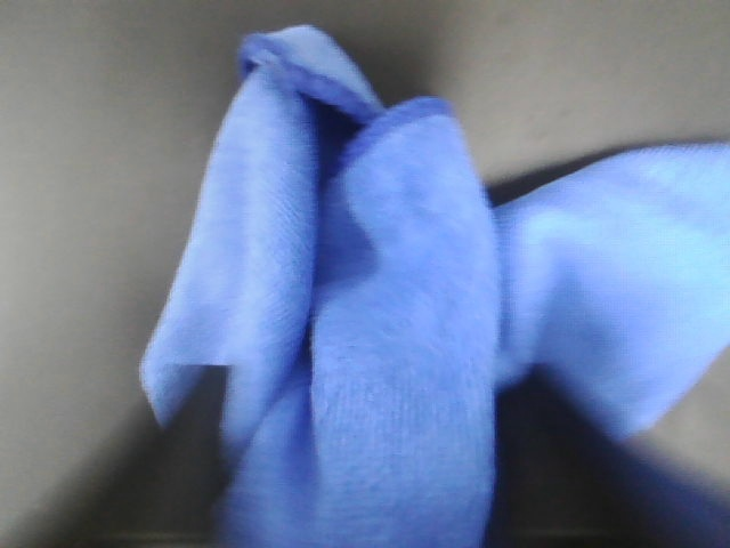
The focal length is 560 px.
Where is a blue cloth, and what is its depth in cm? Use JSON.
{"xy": [399, 285], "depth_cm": 11.7}
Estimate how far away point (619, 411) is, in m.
0.14
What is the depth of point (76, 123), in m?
0.14
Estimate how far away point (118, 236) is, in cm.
14.2
